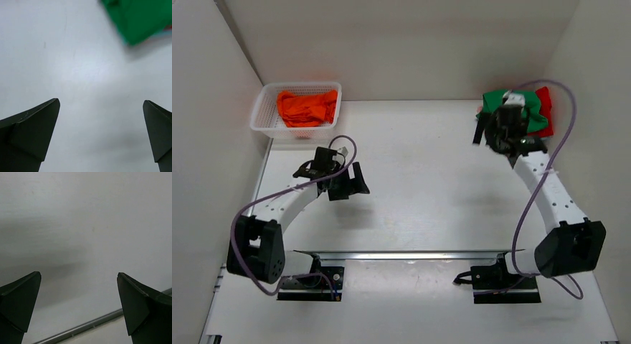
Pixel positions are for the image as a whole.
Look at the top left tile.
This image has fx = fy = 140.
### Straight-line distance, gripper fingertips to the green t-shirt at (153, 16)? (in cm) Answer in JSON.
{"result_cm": 26.1}

